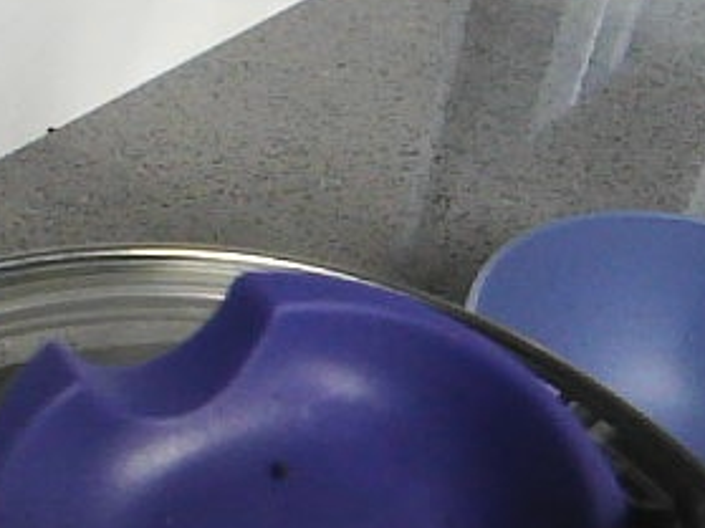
Which is at less depth: the surface at 559,87 or the surface at 87,400?
the surface at 87,400
what depth is the surface at 271,440 at
In cm, please.
12 centimetres
How much distance separates the camera from the surface at 425,137 (cm)?
53 centimetres
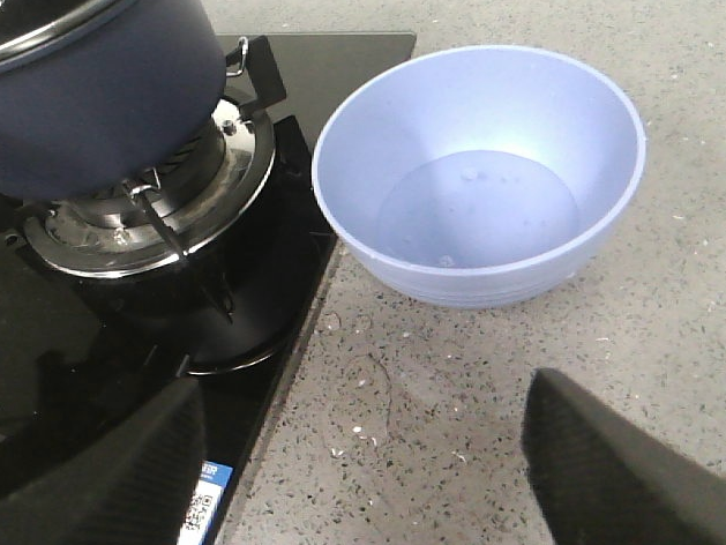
Which is at less depth: the surface at 254,263 or the surface at 579,464?
the surface at 579,464
what depth is the surface at 637,125 at
In cm, please.
24 centimetres
How much distance separates the camera from the surface at 121,378 (cm)?
30 centimetres
